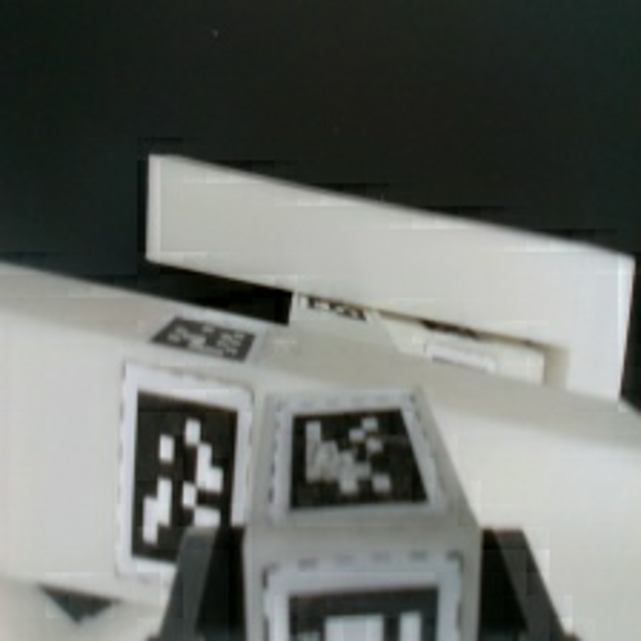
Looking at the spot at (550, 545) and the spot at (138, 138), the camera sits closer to the spot at (550, 545).
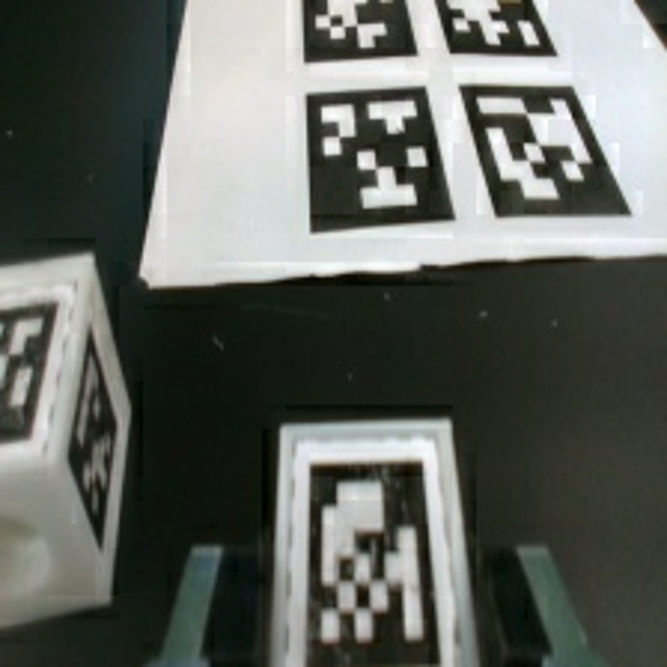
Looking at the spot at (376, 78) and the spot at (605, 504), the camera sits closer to the spot at (605, 504).
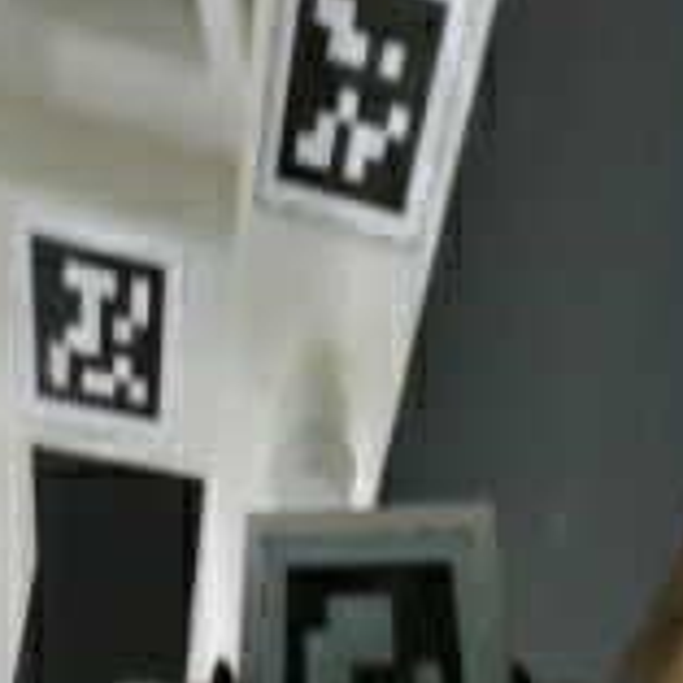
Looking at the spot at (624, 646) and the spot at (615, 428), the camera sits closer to the spot at (615, 428).
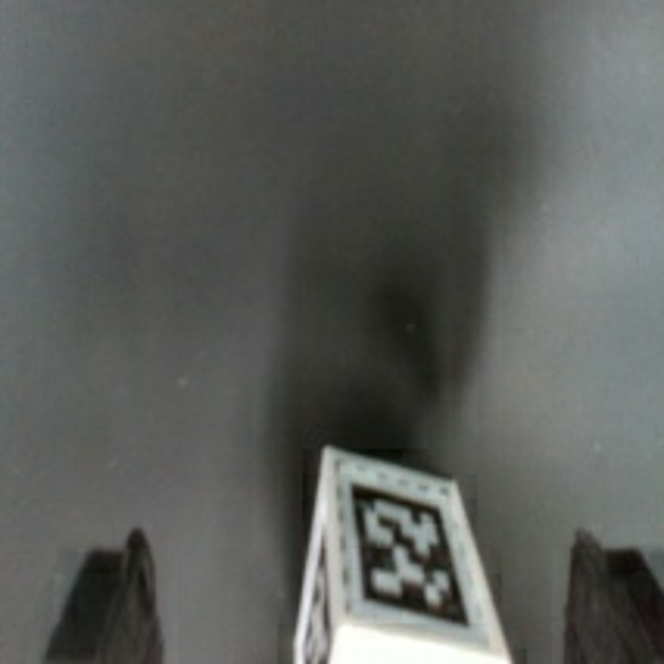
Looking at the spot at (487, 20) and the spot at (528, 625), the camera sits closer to the spot at (487, 20).
